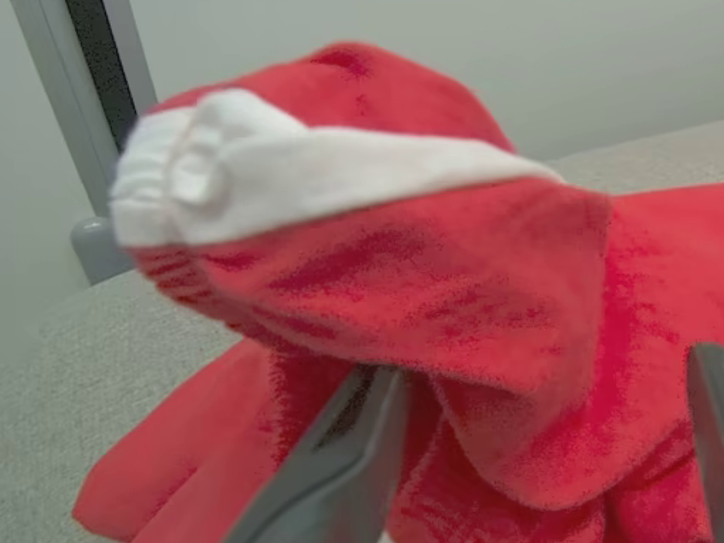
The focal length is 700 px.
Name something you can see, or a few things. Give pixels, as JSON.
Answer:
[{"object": "red clothing", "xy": [561, 289]}]

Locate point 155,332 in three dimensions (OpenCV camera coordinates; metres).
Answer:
(-0.092, 0.029, 0.349)

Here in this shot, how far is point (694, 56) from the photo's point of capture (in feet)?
2.600

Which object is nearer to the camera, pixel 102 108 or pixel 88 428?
pixel 88 428

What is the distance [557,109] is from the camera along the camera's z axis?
0.767 metres

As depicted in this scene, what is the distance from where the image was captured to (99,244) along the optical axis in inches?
26.39

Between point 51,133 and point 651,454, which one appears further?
point 51,133

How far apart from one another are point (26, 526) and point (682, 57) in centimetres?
79.4

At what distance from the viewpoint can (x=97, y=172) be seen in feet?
2.124

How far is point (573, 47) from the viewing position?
2.399 ft

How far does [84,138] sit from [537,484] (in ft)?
1.927

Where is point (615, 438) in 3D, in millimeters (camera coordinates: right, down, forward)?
(46, 32, 121)

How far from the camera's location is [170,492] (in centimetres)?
20.6

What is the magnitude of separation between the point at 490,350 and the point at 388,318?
1.6 cm

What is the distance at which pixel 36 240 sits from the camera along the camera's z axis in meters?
0.660

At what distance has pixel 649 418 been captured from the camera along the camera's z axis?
0.404ft

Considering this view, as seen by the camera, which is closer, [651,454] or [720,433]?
[720,433]

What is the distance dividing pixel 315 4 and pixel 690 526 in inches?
23.10
